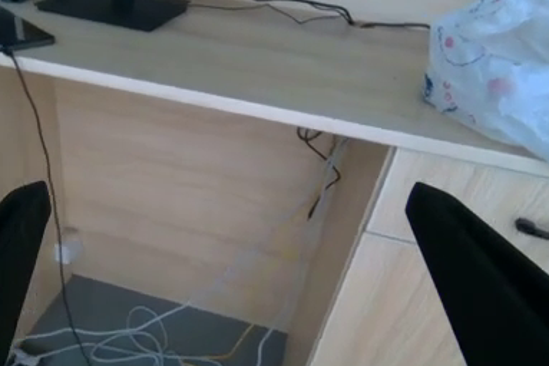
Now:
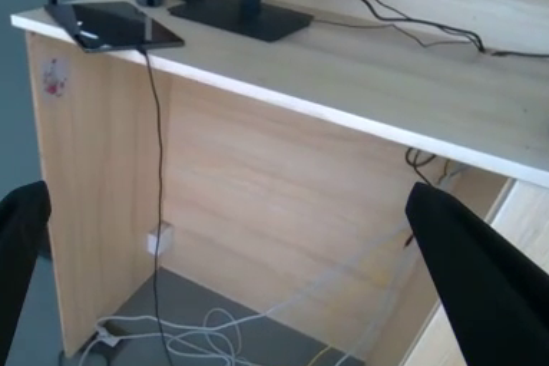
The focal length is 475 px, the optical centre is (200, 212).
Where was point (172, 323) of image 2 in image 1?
[93, 331]
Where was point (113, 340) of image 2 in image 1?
[33, 361]
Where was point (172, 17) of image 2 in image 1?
[41, 13]
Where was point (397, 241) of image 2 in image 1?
[300, 215]
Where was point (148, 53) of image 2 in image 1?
[15, 55]
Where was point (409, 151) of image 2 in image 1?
[298, 129]
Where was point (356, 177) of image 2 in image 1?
[253, 157]
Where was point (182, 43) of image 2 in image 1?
[53, 41]
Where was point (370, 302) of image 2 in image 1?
[284, 275]
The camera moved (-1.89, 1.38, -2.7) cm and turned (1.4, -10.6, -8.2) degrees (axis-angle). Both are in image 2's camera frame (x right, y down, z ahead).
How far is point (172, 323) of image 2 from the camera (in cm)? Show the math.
In image 1: (93, 331)
Lens distortion: small
Without the rotation = (93, 331) rotated by (-1.4, 10.6, 8.2) degrees = (166, 330)
Shift in y = 330 − 323 = 7 px, too small to triangulate
Depth ≈ 144.0 cm
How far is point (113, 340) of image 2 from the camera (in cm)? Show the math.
In image 1: (33, 361)
Lens distortion: small
Without the rotation = (33, 361) rotated by (-1.4, 10.6, 8.2) degrees = (106, 348)
Shift in y = 348 − 340 = 8 px, too small to triangulate
Depth ≈ 136.0 cm
